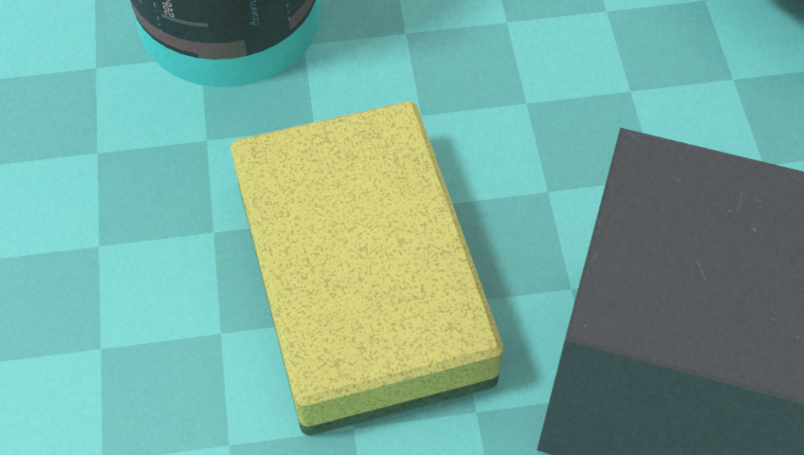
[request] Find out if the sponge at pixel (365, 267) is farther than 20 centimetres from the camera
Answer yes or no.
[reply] yes
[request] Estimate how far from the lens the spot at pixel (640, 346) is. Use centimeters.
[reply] That's 29.1 centimetres.
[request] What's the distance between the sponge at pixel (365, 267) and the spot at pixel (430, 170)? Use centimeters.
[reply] I get 3.9 centimetres.
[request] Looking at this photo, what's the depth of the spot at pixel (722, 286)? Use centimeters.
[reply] Around 29.9 centimetres.
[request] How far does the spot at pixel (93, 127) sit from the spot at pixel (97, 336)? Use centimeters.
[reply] Somewhere around 7.9 centimetres.
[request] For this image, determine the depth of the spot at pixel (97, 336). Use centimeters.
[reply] Its depth is about 37.4 centimetres.
